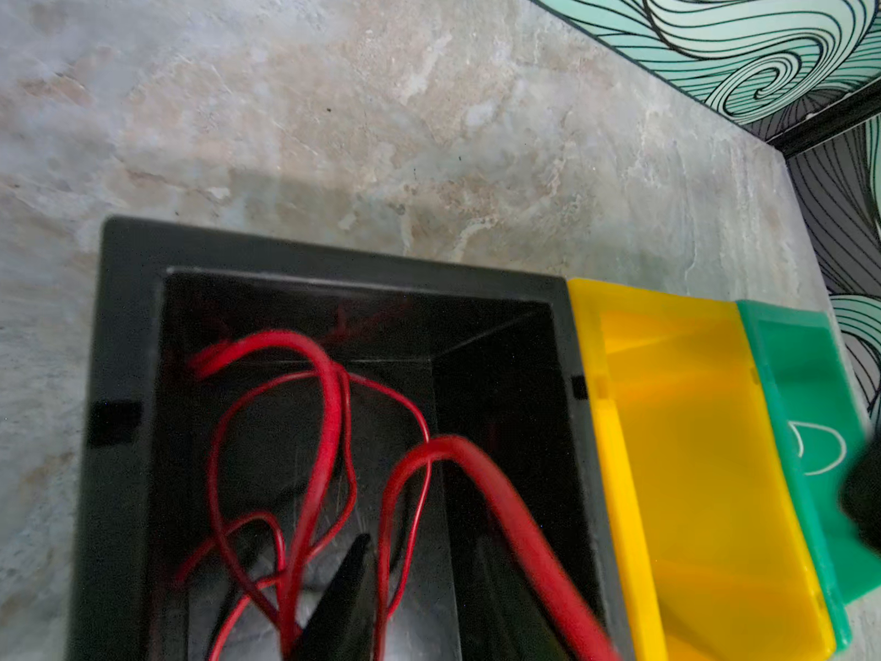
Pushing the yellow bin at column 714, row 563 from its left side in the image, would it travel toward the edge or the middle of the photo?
the edge
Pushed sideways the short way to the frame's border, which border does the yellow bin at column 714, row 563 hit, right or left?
right
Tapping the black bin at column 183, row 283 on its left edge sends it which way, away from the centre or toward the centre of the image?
toward the centre
